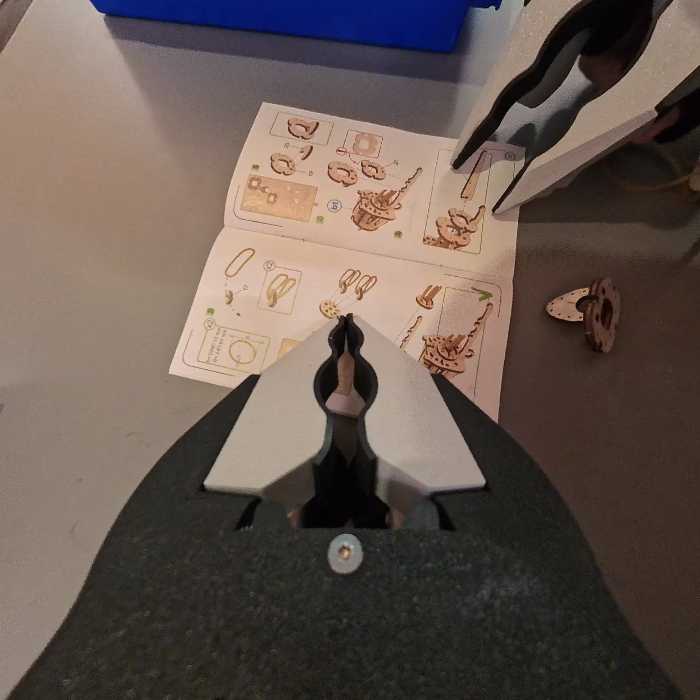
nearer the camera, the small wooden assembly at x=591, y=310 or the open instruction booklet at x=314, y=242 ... the small wooden assembly
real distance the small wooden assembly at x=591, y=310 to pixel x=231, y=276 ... 0.18 m
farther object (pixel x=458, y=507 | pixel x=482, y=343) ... pixel x=482, y=343
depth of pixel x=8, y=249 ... 0.17 m
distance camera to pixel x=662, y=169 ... 0.17 m
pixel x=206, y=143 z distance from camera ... 0.19 m
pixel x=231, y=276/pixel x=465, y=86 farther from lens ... pixel x=465, y=86
